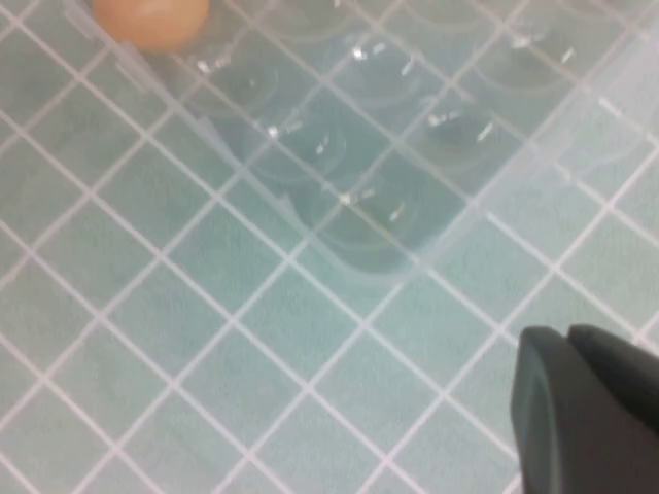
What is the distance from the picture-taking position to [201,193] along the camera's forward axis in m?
0.304

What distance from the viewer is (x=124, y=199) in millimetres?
306

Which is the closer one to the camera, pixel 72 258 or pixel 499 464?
pixel 499 464

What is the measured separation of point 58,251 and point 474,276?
0.199 metres

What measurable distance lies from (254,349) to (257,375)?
0.012m

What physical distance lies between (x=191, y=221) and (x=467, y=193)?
13.3 cm

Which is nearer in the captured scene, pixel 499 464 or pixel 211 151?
pixel 499 464

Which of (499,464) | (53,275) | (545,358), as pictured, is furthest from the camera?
(53,275)

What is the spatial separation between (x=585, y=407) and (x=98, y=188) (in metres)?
0.272

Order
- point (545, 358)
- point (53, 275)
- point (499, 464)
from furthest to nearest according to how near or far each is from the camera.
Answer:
point (53, 275), point (499, 464), point (545, 358)

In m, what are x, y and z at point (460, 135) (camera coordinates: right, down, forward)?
(0.067, -0.057, 0.299)

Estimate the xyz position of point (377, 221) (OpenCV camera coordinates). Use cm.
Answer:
(2.7, -1.5, 29.6)

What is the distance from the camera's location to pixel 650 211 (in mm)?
288

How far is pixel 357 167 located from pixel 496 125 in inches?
2.72

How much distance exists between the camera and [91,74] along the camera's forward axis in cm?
31.8

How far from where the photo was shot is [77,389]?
11.52 inches

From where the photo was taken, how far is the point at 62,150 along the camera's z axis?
31.2cm

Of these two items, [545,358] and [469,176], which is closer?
[545,358]

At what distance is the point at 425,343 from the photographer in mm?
286

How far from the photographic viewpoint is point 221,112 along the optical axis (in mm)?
310

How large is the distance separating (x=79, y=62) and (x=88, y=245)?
95mm

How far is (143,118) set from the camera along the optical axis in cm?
31.2

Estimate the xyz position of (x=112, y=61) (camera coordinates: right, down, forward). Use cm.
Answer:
(-10.6, -9.8, 31.8)
